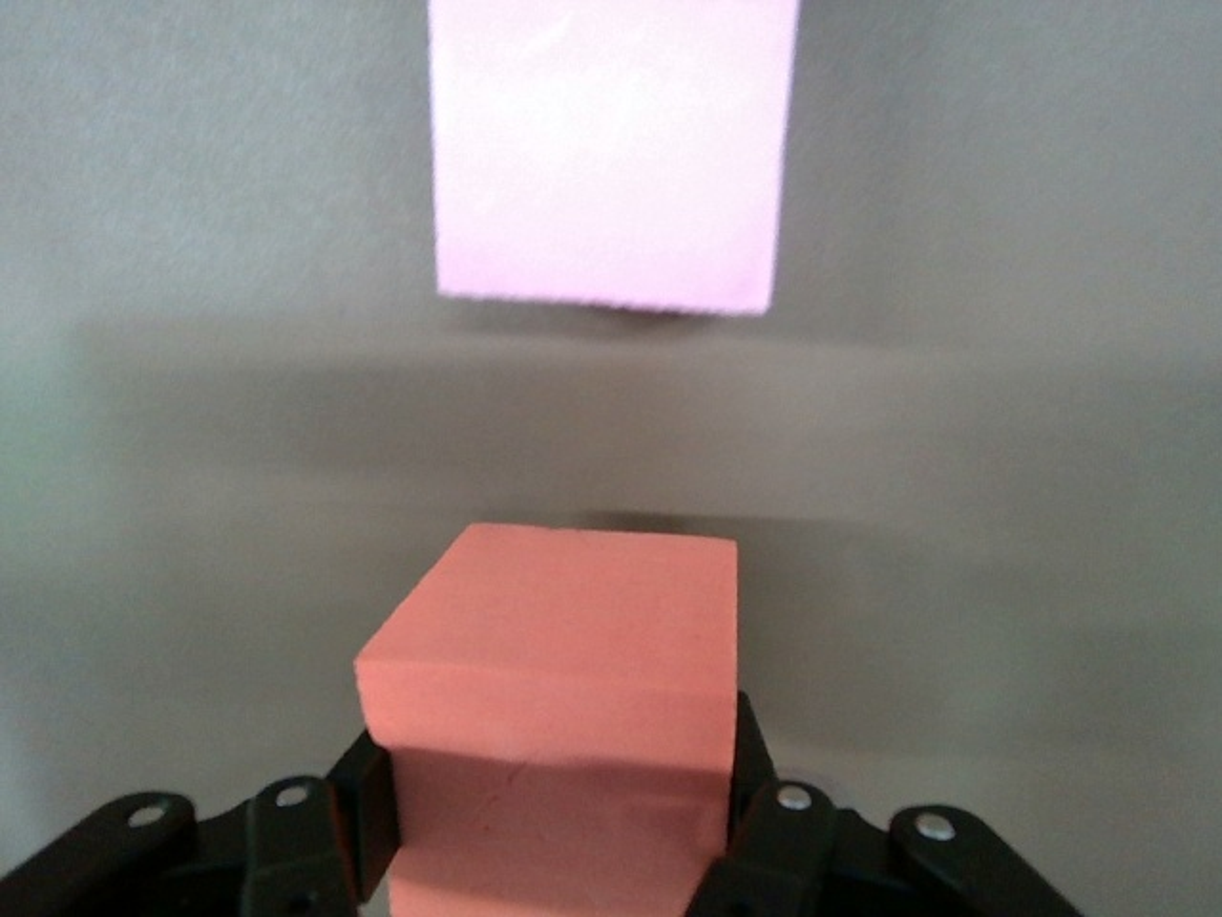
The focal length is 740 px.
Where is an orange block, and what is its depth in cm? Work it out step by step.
Location: (548, 686)
Endpoints: (365, 720), (734, 720)
Size in the image = 734 - 365 = 369 px
True size ≈ 6.3 cm
Depth = focal length * true size / size in the image = 740 * 6.3 / 369 = 12.6 cm
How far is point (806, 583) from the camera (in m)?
0.212
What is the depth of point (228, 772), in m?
0.275
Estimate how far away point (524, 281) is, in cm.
13.2
